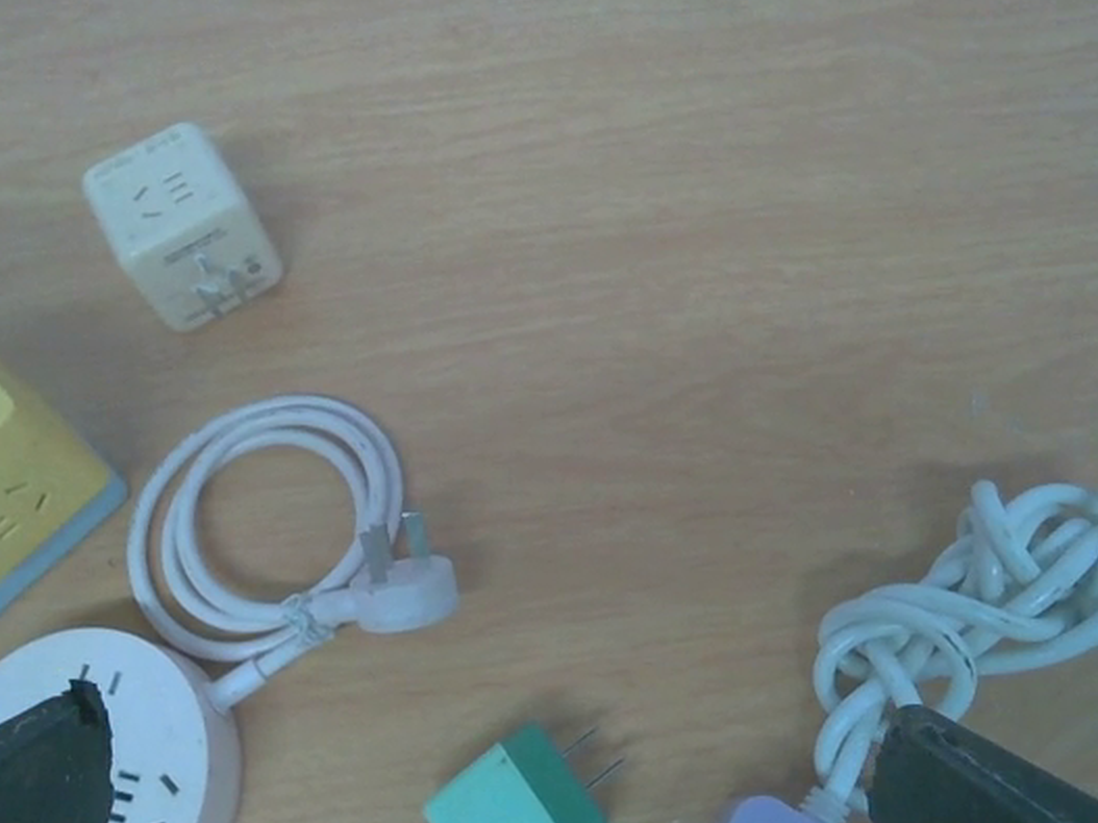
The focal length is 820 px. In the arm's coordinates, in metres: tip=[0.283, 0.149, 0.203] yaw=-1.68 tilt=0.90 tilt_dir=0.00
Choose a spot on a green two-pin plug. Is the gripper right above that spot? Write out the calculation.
Green two-pin plug: at (521, 817)
Spot straight below the gripper: (565, 812)
Error right in the image ~ -0.013 m
Error up in the image ~ -0.001 m
Image right, in the arm's axes = (cos(yaw), sin(yaw)) = (cos(-1.68), sin(-1.68)) = (-0.109, -0.994)
Image up, in the arm's axes = (-sin(yaw), cos(yaw)) = (0.994, -0.109)
Move = error right * image right + error up * image up = -0.013 * (-0.109, -0.994) + (-0.001) * (0.994, -0.109) = (0.000, 0.013) m
Goal = tip + move = (0.283, 0.149) + (0.000, 0.013) = (0.283, 0.162) m
Distance to move = sqrt(0.000**2 + 0.013**2) = 0.013 m
Lined up (within 0.02 m)? 0.013 < 0.02, so yes
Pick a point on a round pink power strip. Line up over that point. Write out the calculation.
Round pink power strip: at (138, 790)
Spot straight below the gripper: (565, 812)
Error right in the image ~ -0.134 m
Error up in the image ~ 0.005 m
Image right, in the arm's axes = (cos(yaw), sin(yaw)) = (cos(-1.68), sin(-1.68)) = (-0.109, -0.994)
Image up, in the arm's axes = (-sin(yaw), cos(yaw)) = (0.994, -0.109)
Move = error right * image right + error up * image up = -0.134 * (-0.109, -0.994) + 0.005 * (0.994, -0.109) = (0.020, 0.133) m
Goal = tip + move = (0.283, 0.149) + (0.020, 0.133) = (0.303, 0.282) m
Distance to move = sqrt(0.020**2 + 0.133**2) = 0.134 m
Lined up already (within 0.02 m)? 0.134 >= 0.02, so no
